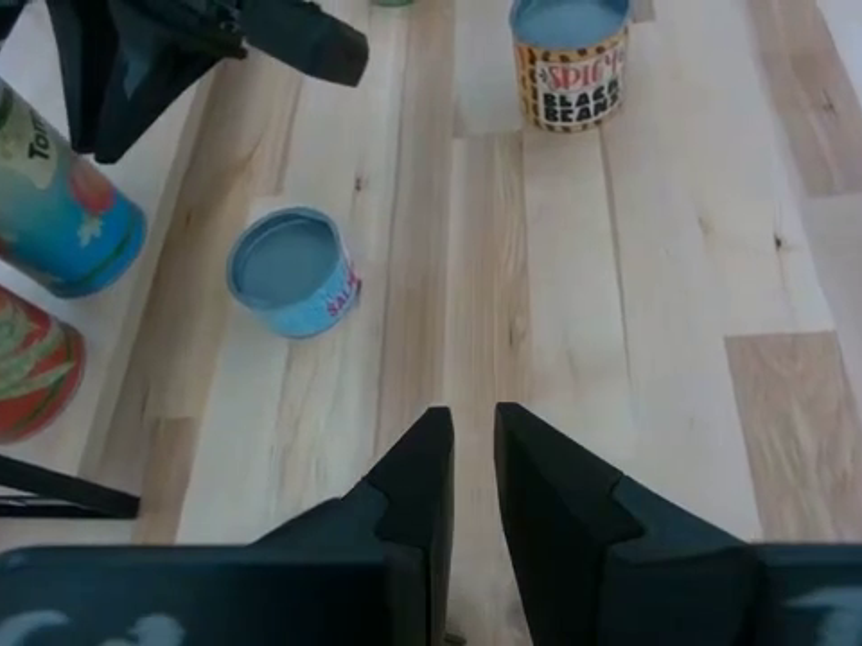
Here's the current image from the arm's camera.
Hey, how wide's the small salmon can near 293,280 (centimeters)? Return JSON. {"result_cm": 6.2}
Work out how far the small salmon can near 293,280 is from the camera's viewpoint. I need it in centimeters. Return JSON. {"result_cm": 31.3}
